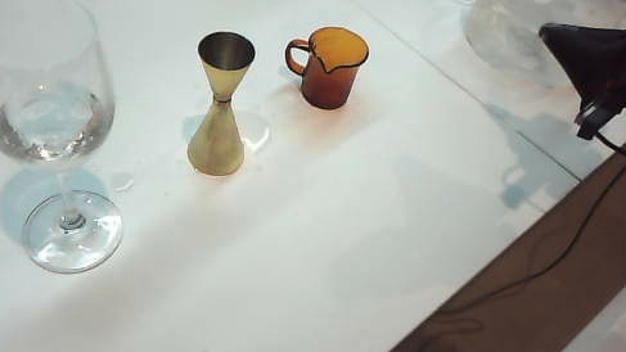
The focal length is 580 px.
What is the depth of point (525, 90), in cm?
65.2
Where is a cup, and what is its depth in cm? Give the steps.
Location: (338, 52)
Edges: (304, 96), (339, 27)
Span in the image = √((339 − 304)² + (96 − 27)²) = 77 px
Physical span ≈ 7.5 cm
Distance from the camera = focal length × physical span / span in the image = 580 × 7.5 / 77 = 56.5 cm
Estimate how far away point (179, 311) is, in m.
0.43
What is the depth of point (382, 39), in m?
0.67
